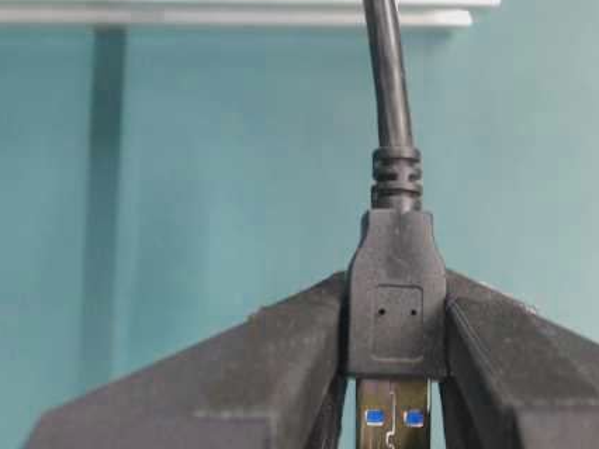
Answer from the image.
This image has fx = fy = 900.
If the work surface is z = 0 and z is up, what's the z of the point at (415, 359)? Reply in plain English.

Measured up from the work surface, the point at (415, 359) is at 10.1 cm.

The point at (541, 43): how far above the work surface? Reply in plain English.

Relative to the work surface, the height of the point at (541, 43) is 0.0 cm.

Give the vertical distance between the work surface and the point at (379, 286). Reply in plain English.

Relative to the work surface, the height of the point at (379, 286) is 9.8 cm.

